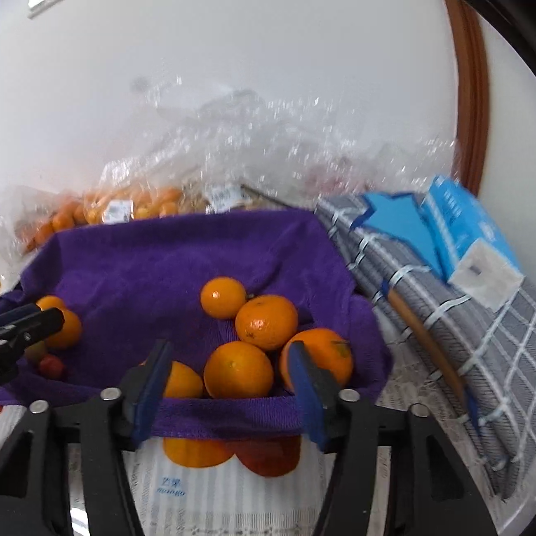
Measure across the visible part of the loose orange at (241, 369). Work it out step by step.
Physical size: about 3.9 cm
Opposite edges: (204, 369), (273, 369)
Size in the image = 273 - 204 = 69 px
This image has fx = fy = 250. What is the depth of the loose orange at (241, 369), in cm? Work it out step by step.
Depth = focal length * physical size / size in the image = 250 * 3.9 / 69 = 14.1 cm
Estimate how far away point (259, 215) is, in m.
0.257
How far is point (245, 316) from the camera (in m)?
0.162
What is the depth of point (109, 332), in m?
0.193
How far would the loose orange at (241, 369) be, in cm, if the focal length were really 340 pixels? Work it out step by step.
Depth = focal length * physical size / size in the image = 340 * 3.9 / 69 = 19.2 cm
